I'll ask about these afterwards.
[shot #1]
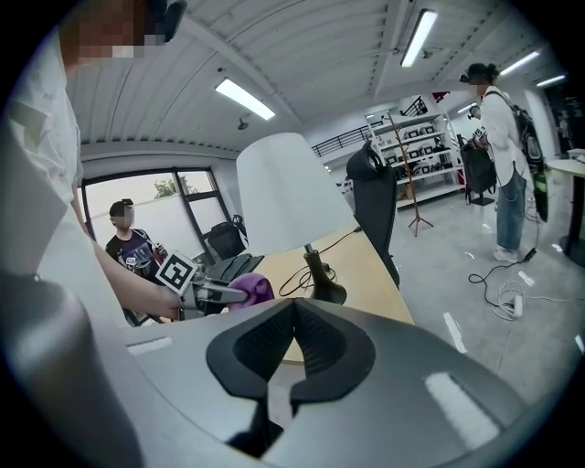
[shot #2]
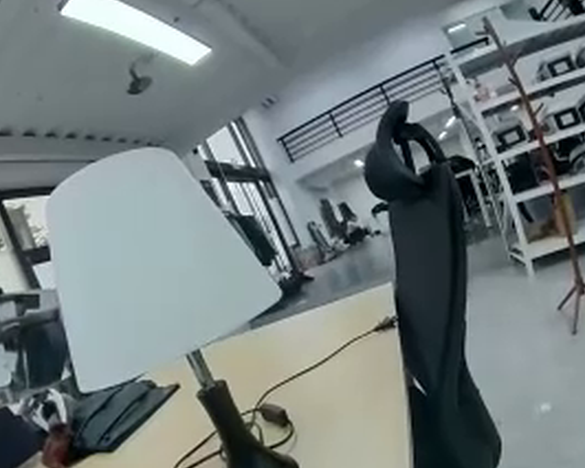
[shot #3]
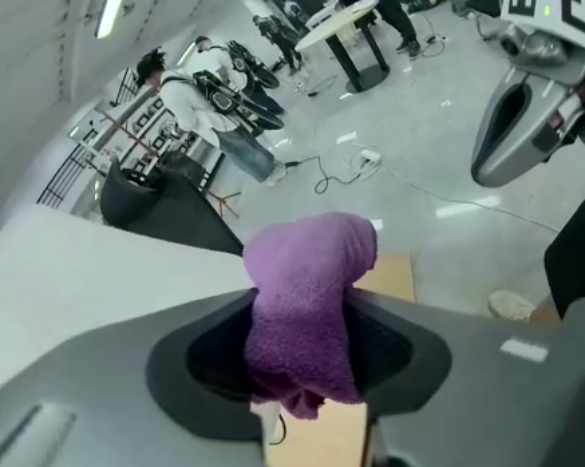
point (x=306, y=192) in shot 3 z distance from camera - 1.65 metres
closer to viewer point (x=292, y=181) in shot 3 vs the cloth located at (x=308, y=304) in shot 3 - the cloth located at (x=308, y=304) in shot 3
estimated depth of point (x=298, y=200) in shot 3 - 1.68 metres
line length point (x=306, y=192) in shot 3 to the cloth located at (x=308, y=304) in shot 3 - 1.61 metres
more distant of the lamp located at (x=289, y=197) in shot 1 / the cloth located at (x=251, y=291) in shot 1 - the cloth
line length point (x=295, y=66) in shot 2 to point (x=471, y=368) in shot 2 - 3.31 metres
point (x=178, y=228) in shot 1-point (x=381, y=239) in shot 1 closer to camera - point (x=381, y=239) in shot 1
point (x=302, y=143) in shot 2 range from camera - 5.60 metres
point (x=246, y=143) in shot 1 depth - 3.16 metres
